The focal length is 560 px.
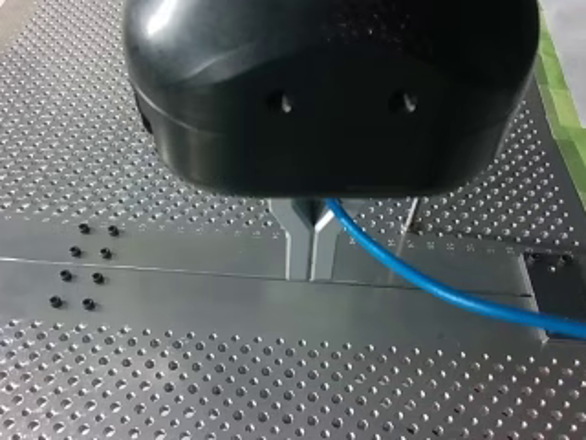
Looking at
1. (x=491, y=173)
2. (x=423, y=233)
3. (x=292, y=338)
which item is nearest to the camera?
(x=292, y=338)

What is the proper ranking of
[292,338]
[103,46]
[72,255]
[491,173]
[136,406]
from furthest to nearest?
[103,46], [491,173], [72,255], [292,338], [136,406]

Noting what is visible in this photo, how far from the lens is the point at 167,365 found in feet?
1.54

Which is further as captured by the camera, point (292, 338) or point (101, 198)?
point (101, 198)

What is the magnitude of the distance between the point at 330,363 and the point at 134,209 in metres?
0.27

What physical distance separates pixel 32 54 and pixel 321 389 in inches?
24.53

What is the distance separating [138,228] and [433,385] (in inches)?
12.78

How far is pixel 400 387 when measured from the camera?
0.47 m

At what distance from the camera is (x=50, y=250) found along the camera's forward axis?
546 millimetres

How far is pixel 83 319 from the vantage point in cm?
49.5

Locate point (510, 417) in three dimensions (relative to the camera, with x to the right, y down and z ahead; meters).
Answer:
(0.176, 0.160, 0.458)

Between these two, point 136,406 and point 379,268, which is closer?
point 136,406

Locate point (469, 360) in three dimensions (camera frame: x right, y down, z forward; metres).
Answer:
(0.154, 0.122, 0.490)

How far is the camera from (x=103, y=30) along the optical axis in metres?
0.83

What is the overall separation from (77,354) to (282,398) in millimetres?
181

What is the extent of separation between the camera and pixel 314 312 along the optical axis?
0.52 m

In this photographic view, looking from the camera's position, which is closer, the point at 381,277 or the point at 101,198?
the point at 381,277

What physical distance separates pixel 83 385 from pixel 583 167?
0.59 meters

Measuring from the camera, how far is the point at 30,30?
2.677 ft

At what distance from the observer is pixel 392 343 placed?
1.633 feet

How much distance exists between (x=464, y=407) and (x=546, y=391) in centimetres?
7.5

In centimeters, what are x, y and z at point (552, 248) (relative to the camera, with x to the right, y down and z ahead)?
(26.6, 2.9, 58.5)

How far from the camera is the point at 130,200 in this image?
23.59 inches
